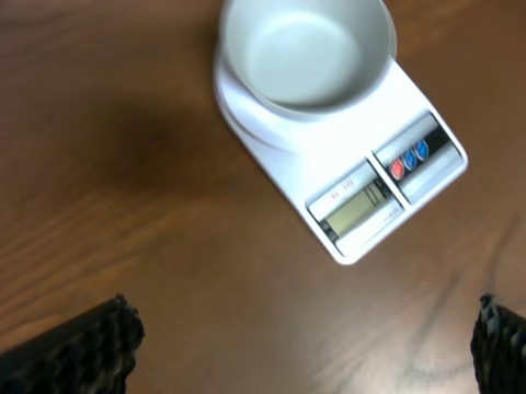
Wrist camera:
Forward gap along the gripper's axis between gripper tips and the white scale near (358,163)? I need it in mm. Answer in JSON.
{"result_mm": 210}
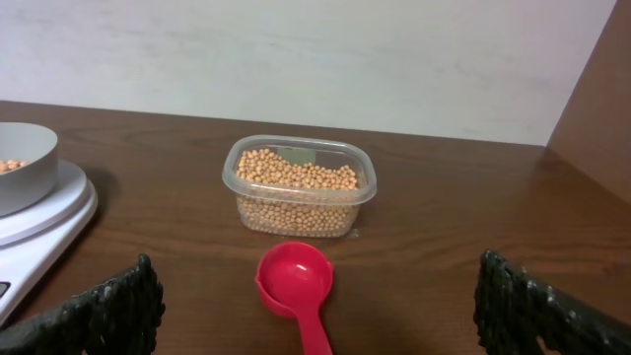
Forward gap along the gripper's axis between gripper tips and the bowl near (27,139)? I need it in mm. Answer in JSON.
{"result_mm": 237}
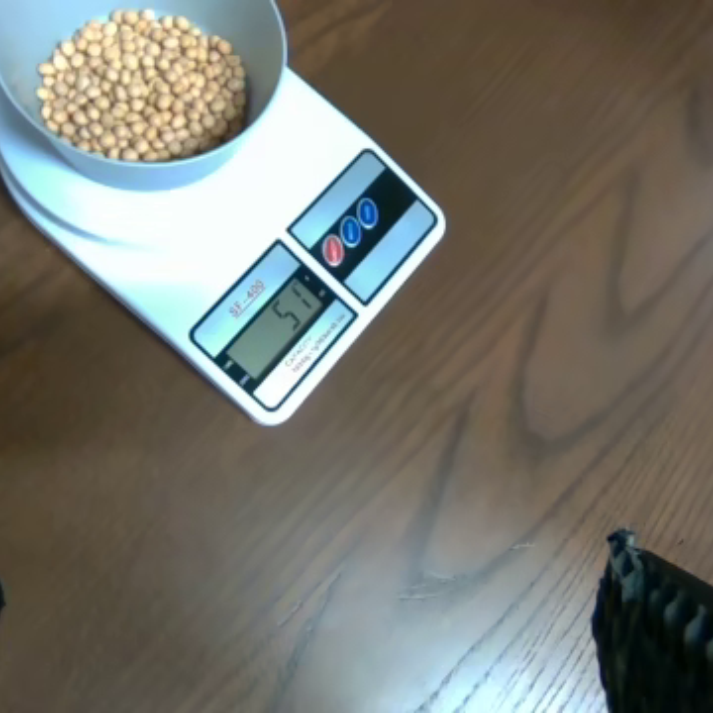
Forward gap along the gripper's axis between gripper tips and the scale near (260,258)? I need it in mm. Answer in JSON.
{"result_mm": 232}
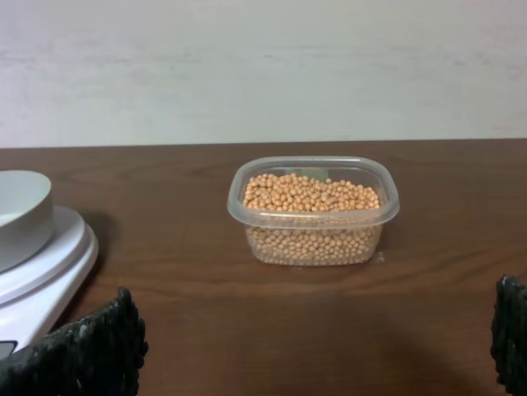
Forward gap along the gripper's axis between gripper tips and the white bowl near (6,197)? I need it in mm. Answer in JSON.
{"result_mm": 239}
